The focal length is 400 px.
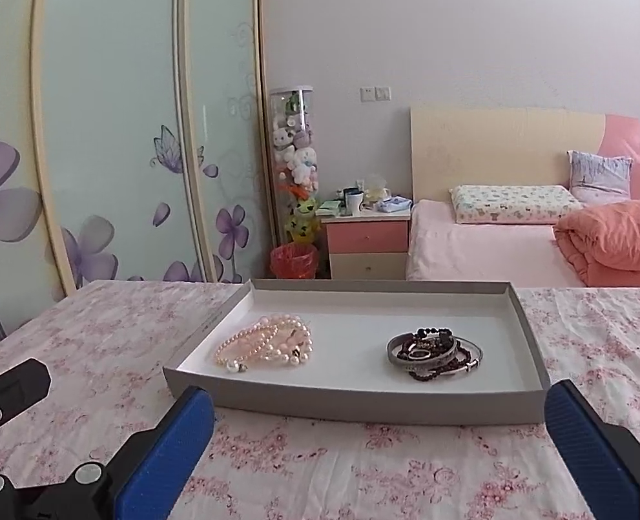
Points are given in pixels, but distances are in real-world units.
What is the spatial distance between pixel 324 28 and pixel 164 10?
109.9cm

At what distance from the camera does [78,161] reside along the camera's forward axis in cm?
105.6

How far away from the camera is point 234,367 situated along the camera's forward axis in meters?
0.39

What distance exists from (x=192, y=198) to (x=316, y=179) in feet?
2.87

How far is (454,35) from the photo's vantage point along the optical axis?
1.96 m

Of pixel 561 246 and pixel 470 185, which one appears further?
pixel 470 185

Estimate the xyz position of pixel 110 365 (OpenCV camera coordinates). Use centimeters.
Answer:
(-24.9, 11.8, 41.0)

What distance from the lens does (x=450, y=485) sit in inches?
8.77

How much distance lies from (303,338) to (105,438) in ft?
0.74

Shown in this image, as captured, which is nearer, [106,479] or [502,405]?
[106,479]

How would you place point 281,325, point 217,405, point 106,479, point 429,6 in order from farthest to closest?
point 429,6, point 281,325, point 217,405, point 106,479

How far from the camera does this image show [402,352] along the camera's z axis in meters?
0.38

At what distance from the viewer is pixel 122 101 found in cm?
122.5

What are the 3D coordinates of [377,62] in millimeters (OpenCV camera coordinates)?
(304, -1167, 2131)

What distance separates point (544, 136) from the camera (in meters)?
1.95

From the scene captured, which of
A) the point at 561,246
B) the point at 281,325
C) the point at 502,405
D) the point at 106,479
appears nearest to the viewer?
the point at 106,479

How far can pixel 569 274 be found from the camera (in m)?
1.19

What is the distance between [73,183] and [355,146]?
1.67 meters

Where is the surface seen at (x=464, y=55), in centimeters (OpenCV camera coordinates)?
(79.7, -120.0, 198.9)

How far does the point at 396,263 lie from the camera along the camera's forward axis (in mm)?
2119

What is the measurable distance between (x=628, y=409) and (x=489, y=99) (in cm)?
220.6

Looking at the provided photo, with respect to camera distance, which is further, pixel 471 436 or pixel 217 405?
pixel 217 405

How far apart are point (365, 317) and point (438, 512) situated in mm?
272
